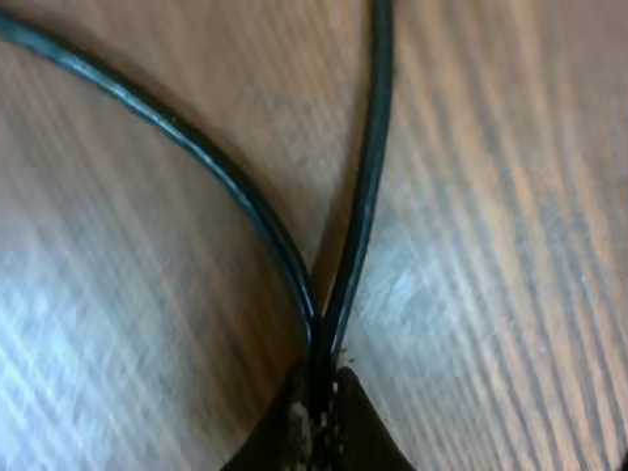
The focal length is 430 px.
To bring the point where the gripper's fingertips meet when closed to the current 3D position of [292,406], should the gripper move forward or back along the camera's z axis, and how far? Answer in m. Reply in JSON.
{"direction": "back", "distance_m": 0.023}

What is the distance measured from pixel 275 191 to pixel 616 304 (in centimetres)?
9.4

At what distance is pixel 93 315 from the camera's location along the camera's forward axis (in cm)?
8.9

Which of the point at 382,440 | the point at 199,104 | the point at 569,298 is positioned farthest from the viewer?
the point at 569,298

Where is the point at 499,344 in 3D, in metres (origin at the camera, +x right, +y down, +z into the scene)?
(0.047, 0.027, 0.105)

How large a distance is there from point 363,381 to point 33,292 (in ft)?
0.240

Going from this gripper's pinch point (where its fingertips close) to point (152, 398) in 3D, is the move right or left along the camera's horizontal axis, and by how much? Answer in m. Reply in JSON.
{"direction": "left", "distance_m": 0.038}

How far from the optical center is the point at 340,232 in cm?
9.3

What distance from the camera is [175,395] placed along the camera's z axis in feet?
0.310

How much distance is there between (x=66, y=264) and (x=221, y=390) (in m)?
0.042

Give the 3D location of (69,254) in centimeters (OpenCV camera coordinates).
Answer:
(-4.9, 0.4, 8.6)

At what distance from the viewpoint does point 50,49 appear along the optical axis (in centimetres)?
7.8

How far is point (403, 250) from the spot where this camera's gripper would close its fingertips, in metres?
0.036

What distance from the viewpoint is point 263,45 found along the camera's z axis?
0.084 m

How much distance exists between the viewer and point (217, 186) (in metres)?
0.088

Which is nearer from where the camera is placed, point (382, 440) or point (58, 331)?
point (382, 440)

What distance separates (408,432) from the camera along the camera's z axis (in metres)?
0.105

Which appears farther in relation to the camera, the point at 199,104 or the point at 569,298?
the point at 569,298

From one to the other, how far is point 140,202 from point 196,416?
0.161 feet

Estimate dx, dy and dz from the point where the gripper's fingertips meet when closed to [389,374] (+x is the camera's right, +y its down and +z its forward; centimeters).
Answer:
(1.6, 0.0, 0.6)

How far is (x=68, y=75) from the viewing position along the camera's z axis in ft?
0.263

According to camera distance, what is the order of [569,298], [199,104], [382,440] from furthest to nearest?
[569,298]
[199,104]
[382,440]

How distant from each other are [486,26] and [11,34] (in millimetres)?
92

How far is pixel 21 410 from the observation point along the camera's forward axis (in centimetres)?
9.0

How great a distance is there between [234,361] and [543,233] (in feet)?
0.259

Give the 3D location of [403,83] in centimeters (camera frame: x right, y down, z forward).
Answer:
(1.9, -3.2, 9.0)

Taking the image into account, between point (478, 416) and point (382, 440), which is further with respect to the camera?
point (478, 416)
